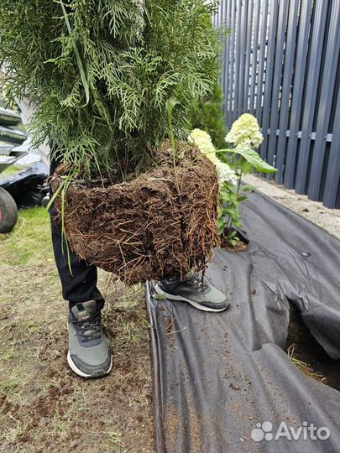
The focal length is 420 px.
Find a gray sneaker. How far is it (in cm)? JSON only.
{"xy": [88, 341], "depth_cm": 112.6}
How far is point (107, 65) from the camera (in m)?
0.784
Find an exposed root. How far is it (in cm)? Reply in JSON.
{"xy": [148, 220], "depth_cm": 79.5}
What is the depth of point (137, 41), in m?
0.829
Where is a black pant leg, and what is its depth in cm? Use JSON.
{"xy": [78, 266], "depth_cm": 105.6}
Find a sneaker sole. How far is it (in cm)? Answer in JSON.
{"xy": [189, 301], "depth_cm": 133.9}
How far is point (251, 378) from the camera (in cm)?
105.0
